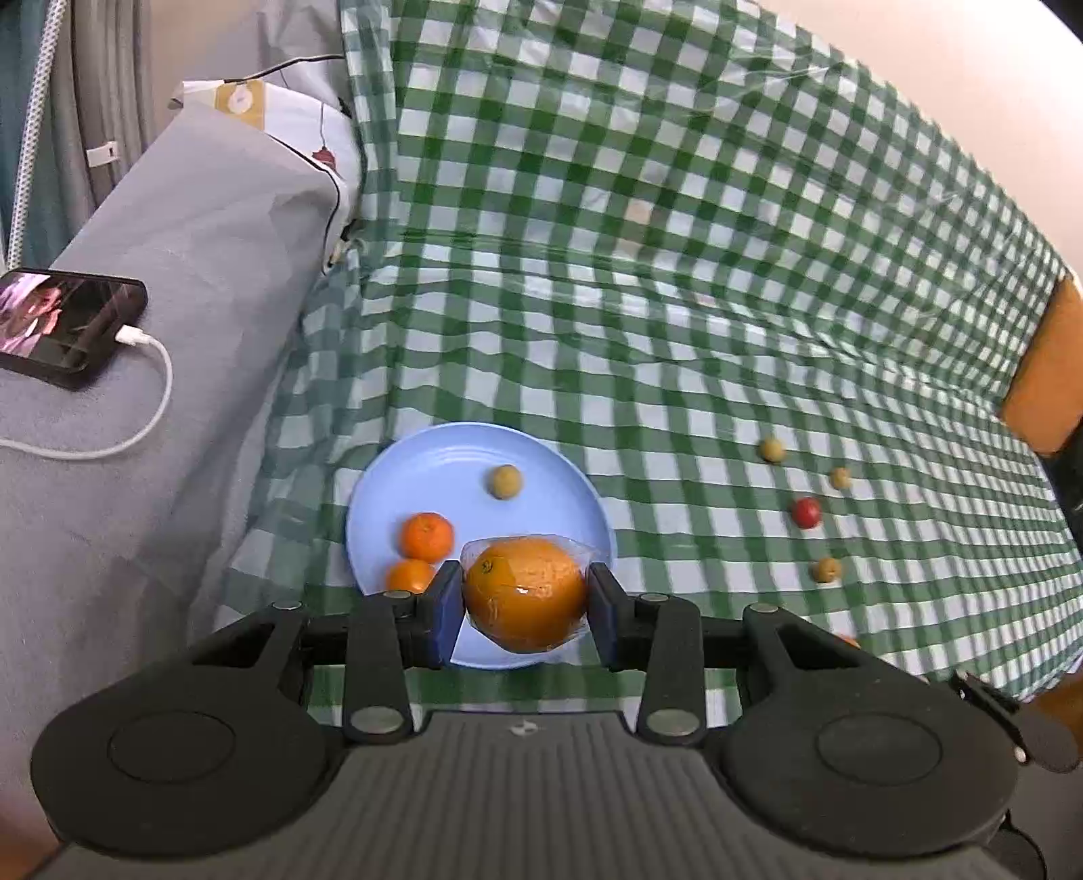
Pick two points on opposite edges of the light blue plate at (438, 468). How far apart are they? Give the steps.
True size ≈ 18.7 cm
Edge pixels: (348, 515), (593, 487)
Apparent size = sqrt((593 - 348)^2 + (515 - 487)^2) = 247 px
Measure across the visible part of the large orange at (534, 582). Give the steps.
True size ≈ 3.0 cm
Edge pixels: (490, 637), (561, 549)
Apparent size = sqrt((561 - 490)^2 + (637 - 549)^2) = 113 px
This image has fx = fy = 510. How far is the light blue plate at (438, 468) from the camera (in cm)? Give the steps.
Distance = focal length * true size / apparent size = 510 * 18.7 / 247 = 38.6 cm
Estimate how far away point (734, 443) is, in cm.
50.6
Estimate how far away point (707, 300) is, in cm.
63.5
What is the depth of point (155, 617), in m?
0.203
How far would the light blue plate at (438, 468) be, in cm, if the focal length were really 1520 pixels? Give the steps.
Distance = focal length * true size / apparent size = 1520 * 18.7 / 247 = 115.1 cm
